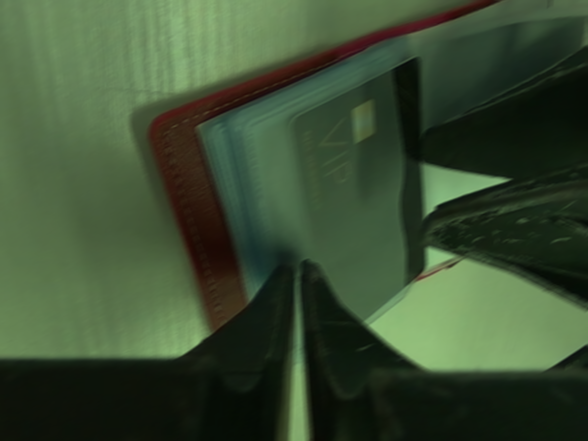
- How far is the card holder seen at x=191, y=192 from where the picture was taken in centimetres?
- 12.7cm.
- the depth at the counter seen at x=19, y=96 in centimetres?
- 10.2cm.
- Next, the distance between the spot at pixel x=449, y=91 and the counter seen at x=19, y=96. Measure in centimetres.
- 12.4cm.
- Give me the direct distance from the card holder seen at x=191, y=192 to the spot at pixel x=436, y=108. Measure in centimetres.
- 8.5cm.
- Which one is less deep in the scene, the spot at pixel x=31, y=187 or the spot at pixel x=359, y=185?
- The spot at pixel x=31, y=187.
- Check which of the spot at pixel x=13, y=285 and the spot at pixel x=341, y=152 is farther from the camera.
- The spot at pixel x=341, y=152.
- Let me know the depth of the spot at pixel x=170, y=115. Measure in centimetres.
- 12.0cm.
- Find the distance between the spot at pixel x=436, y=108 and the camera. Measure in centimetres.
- 16.0cm.
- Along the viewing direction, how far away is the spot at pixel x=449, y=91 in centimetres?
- 16.1cm.
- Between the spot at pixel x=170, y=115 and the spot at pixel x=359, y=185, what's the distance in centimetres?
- 6.1cm.
